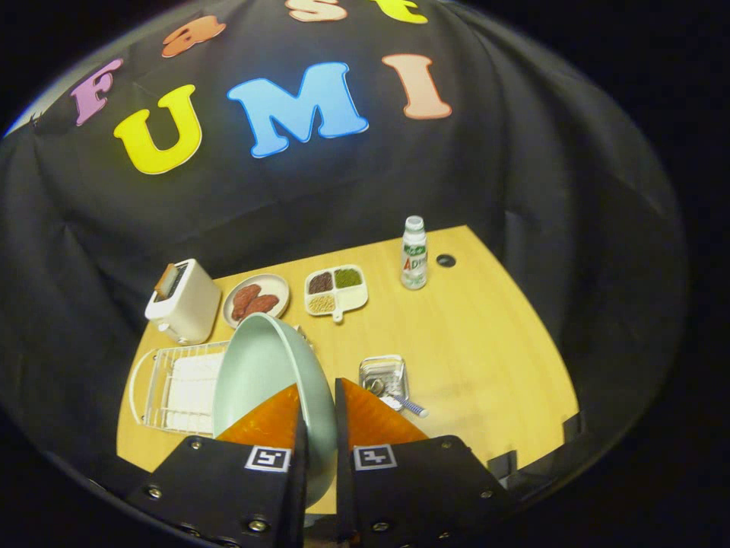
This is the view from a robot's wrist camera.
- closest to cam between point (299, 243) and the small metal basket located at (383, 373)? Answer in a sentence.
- The small metal basket located at (383, 373) is nearer the lens.
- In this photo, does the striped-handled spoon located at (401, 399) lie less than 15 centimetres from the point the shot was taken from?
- nope
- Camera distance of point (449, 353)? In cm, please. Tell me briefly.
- Depth: 46 centimetres.
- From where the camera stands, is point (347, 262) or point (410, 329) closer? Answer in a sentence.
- The nearer one is point (410, 329).
